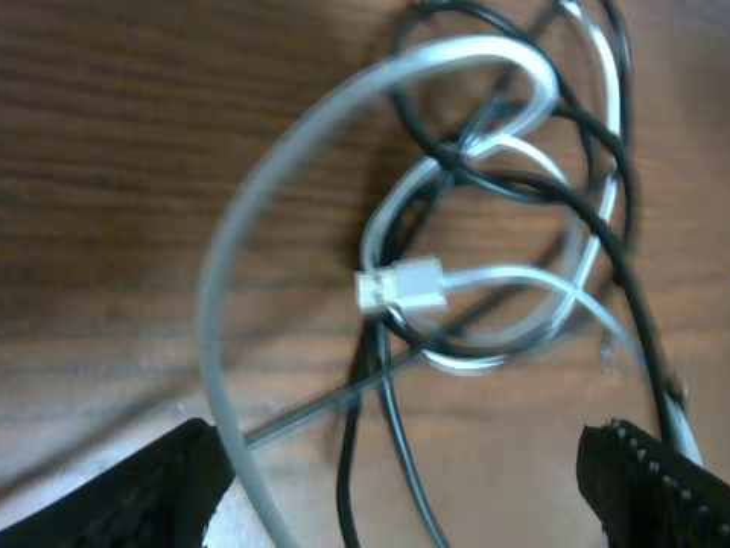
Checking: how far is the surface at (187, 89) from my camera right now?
14.1 cm.
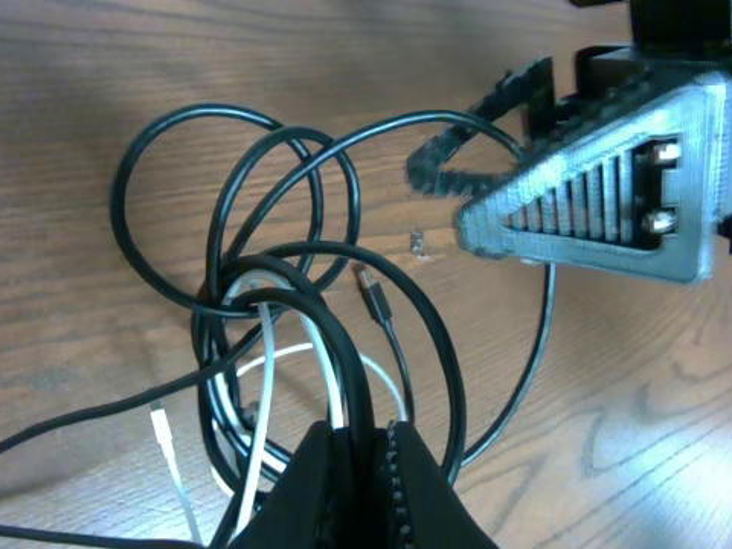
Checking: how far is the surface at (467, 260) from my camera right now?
41.1 cm.
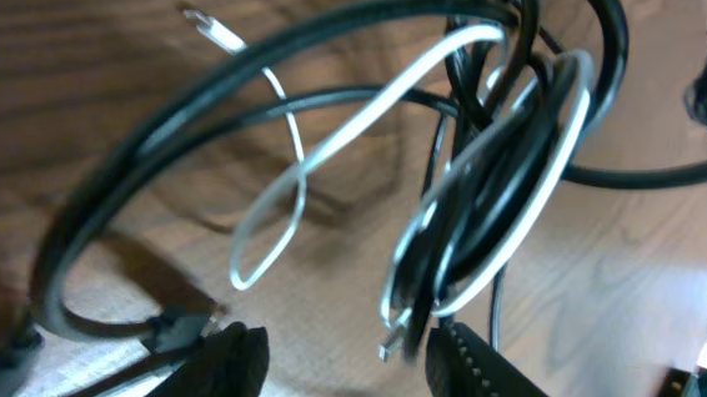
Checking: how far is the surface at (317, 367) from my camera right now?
19.0 cm.
